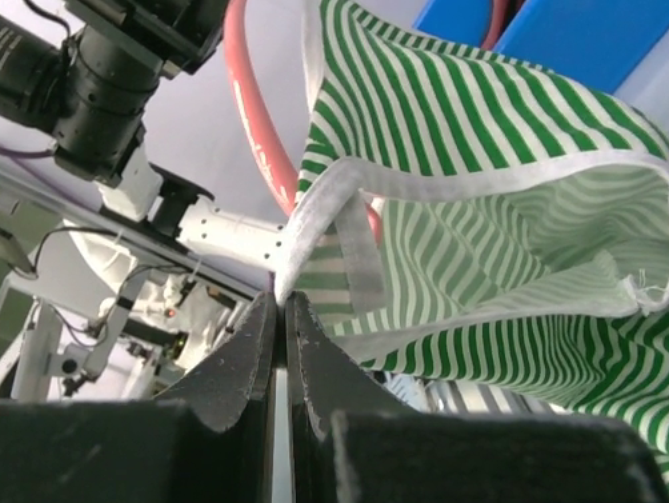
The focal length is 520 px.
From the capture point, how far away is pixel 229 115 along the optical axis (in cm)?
78.6

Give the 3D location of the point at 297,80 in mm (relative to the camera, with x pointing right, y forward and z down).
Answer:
(-56, 775, -258)

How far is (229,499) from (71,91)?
37.1 centimetres

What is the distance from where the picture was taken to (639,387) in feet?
0.908

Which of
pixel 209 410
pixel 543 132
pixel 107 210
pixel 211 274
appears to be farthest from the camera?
pixel 211 274

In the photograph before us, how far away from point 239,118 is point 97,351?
431 mm

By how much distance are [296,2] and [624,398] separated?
0.649 meters

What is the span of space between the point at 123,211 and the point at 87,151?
0.808 ft

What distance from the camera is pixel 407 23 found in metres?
0.748

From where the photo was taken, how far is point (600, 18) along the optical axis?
0.428 m

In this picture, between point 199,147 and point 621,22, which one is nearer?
point 621,22

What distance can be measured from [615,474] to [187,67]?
33.4 cm

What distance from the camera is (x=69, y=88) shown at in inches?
13.75

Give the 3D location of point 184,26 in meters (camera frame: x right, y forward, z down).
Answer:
(-0.092, 0.310, -0.139)

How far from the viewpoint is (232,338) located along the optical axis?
104 millimetres

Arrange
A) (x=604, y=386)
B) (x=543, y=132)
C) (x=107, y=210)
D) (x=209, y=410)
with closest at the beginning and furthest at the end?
1. (x=209, y=410)
2. (x=543, y=132)
3. (x=604, y=386)
4. (x=107, y=210)

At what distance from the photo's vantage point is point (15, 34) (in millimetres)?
335

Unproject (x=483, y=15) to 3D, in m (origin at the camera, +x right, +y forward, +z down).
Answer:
(0.188, 0.661, -0.300)

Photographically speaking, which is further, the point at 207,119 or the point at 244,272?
the point at 244,272

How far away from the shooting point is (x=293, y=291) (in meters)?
0.141

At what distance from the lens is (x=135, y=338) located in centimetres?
152.7

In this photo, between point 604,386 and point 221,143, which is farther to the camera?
point 221,143

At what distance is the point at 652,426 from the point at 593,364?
40mm
